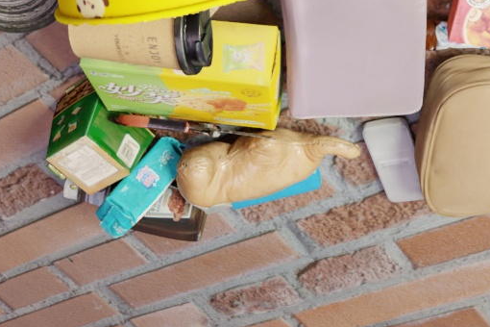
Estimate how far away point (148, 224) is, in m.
1.168
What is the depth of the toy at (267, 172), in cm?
107.9
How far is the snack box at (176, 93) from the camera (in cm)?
98.6
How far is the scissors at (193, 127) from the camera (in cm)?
102.3
